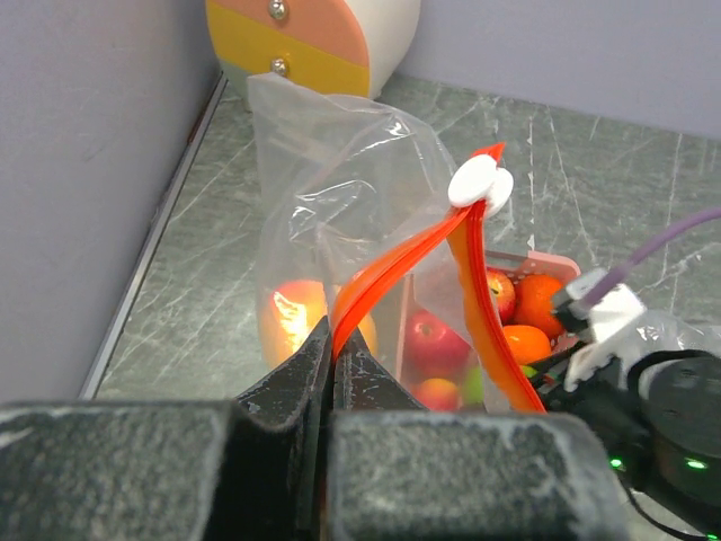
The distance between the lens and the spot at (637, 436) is two hundred eighty-one millimetres.
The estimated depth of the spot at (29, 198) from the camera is three hundred seventy-nine millimetres.
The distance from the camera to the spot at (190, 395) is four hundred ninety-eight millimetres.
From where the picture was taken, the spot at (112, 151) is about four hundred eighty-three millimetres away.
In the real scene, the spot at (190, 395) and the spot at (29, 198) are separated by two hundred fifty-four millimetres, point to point.
